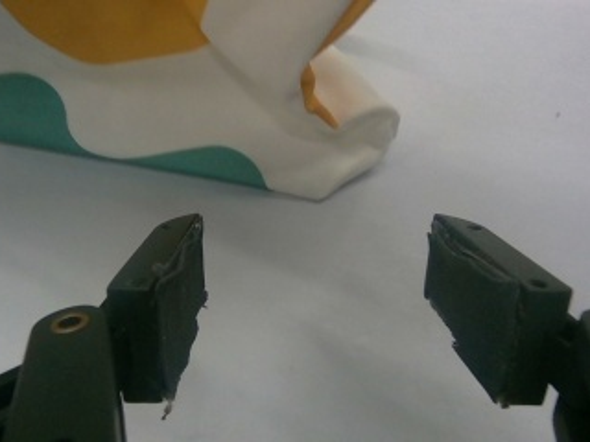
[request] distance from camera to pixel (113, 190)?
(A) 0.20 m (B) 0.11 m (C) 0.03 m (D) 0.06 m
[reply] A
[request] Using depth, how far is pixel (358, 404) from pixel (238, 151)?
(A) 0.11 m (B) 0.22 m (C) 0.43 m
[reply] A
[request] Which sits closer to the camera, pixel (358, 404) or pixel (58, 80), in this frame?
(A) pixel (358, 404) (B) pixel (58, 80)
[reply] A
